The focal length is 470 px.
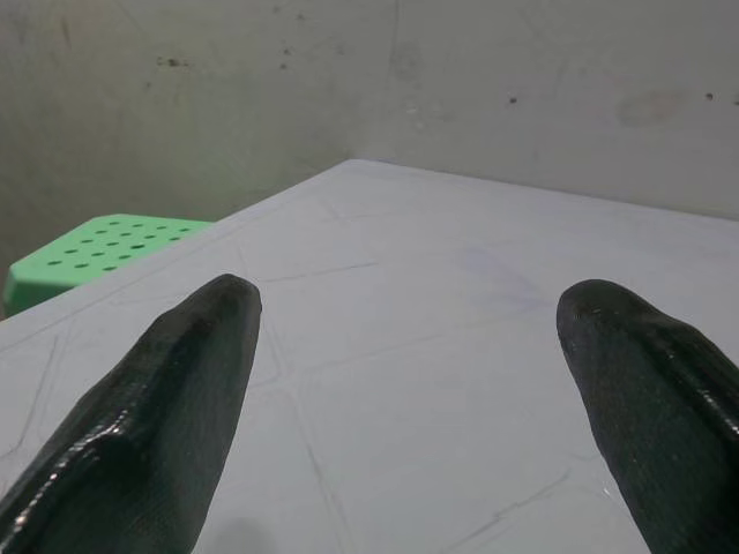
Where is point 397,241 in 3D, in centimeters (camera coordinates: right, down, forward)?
(2.7, -2.7, 45.2)

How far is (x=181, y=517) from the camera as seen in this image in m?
0.067

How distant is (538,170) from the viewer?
85.5 centimetres

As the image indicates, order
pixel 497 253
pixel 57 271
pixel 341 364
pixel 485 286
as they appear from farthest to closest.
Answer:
pixel 57 271 > pixel 497 253 > pixel 485 286 > pixel 341 364

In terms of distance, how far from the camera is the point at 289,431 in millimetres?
215

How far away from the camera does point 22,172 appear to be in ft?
3.324

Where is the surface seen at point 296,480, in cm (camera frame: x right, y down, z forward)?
(-3.0, 8.6, 19.1)

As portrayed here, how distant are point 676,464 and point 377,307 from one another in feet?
0.871

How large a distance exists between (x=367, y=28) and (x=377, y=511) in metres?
0.805

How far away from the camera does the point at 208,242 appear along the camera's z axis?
39.9cm

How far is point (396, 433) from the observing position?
222mm

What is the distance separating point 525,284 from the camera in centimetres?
39.5

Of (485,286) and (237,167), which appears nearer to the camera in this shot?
(485,286)

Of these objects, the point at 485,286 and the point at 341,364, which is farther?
the point at 485,286

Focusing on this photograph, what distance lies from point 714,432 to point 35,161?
4.007 ft

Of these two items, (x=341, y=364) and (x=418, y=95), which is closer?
(x=341, y=364)

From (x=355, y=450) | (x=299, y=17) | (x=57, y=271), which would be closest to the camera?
(x=355, y=450)

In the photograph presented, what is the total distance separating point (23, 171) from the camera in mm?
1011

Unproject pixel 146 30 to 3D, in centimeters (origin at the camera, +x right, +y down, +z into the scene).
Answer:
(-39.8, -42.6, 83.2)

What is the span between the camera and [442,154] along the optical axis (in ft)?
2.788

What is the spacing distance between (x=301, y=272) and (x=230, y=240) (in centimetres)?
8.7

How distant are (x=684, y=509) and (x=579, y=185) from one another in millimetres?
881

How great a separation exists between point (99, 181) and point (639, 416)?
3.568 ft
